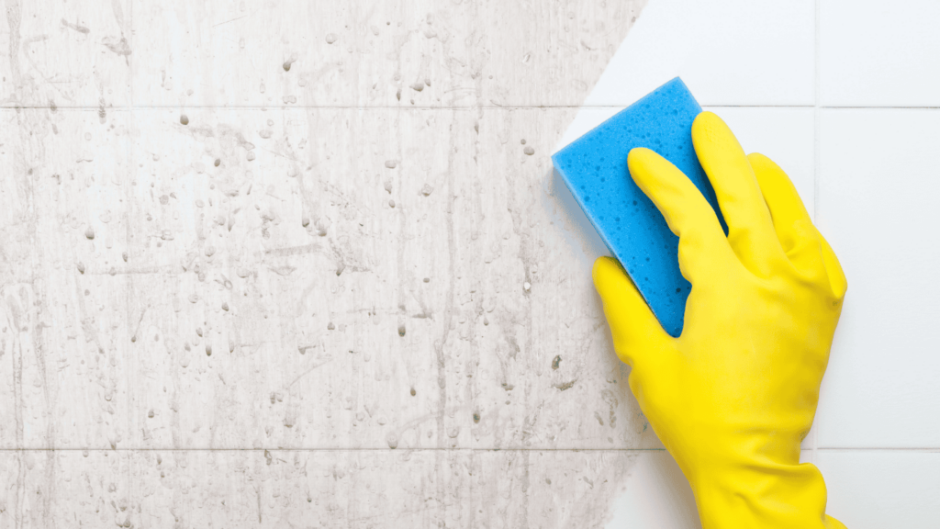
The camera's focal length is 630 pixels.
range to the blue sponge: 10.9 inches.
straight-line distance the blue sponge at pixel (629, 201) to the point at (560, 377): 3.4 inches.
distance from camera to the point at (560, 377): 11.7 inches.
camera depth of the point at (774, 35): 11.7 inches.
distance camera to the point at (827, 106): 11.7 inches.
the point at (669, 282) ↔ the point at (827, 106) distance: 4.6 inches.
